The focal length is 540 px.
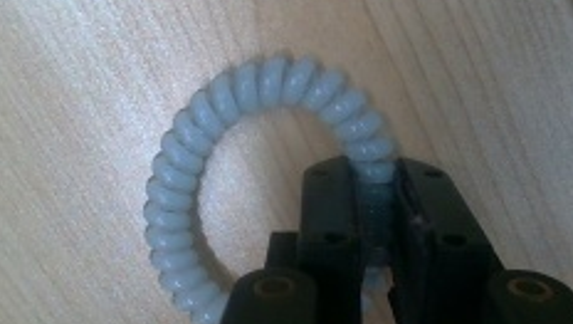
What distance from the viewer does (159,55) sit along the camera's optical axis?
102 mm

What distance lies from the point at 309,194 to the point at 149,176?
1.57 inches

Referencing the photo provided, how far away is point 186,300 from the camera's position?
110mm

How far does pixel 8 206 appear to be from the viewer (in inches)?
4.33

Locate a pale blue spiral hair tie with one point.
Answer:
(201, 169)

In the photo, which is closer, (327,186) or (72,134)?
(327,186)

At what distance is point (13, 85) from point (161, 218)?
1.46 inches

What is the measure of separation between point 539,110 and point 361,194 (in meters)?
0.042

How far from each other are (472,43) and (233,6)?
0.045 meters

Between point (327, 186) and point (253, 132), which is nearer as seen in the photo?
point (327, 186)

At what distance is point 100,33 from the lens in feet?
0.332

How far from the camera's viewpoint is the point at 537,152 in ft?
0.342

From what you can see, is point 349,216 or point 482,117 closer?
point 349,216

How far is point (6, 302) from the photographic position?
0.377 ft

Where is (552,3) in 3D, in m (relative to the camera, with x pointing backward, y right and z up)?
(-0.097, 0.049, 0.029)

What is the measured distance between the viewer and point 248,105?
0.100m

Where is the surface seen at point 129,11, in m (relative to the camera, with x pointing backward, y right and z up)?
(-0.100, -0.028, 0.027)

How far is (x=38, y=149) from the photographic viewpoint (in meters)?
0.107
